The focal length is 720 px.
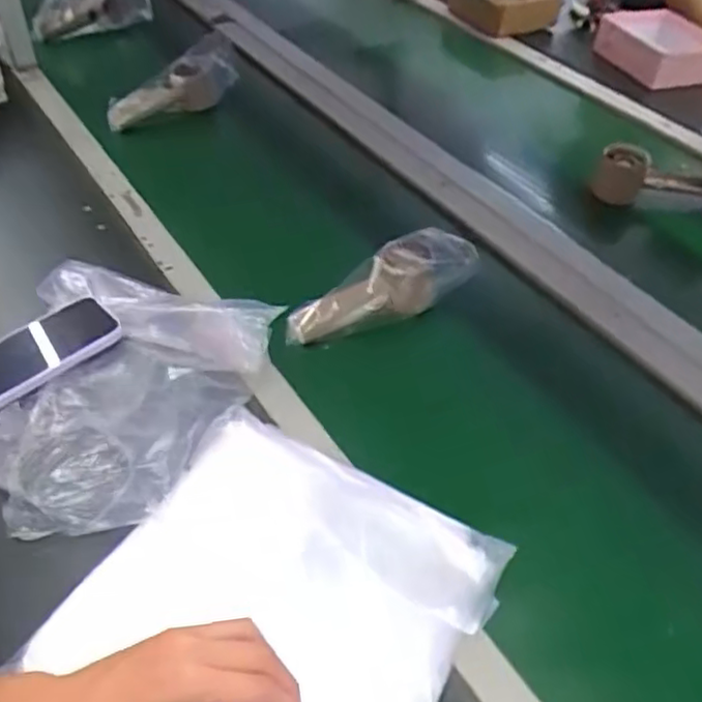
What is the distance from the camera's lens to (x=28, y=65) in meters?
0.988

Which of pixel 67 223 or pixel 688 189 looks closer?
pixel 67 223

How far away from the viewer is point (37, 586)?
54.8 centimetres

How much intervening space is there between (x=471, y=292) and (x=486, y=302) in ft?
0.062

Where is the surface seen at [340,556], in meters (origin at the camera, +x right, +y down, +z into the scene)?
(-0.008, 0.145, 0.504)

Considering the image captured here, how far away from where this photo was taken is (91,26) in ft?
3.496

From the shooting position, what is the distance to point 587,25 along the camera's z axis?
1.271 meters

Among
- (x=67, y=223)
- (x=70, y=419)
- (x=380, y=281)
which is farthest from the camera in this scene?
(x=67, y=223)

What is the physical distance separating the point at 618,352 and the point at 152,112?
65.2 centimetres

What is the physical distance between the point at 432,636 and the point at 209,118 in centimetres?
72.4

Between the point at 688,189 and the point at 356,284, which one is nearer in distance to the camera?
the point at 356,284

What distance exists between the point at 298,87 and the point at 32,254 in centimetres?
44.0

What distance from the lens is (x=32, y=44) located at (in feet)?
3.323

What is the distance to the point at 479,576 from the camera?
1.642ft

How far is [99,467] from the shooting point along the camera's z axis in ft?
1.953

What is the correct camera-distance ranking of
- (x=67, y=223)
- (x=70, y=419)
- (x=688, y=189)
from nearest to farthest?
(x=70, y=419), (x=67, y=223), (x=688, y=189)

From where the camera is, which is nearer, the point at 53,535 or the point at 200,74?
the point at 53,535

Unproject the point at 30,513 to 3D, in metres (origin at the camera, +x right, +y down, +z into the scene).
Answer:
(-0.247, 0.125, 0.551)

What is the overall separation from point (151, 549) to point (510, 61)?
1.039 m

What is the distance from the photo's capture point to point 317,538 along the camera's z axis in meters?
0.510

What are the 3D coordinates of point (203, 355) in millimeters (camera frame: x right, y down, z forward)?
(-133, 4, 647)

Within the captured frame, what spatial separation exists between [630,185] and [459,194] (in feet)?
0.702

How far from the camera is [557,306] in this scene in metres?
0.762
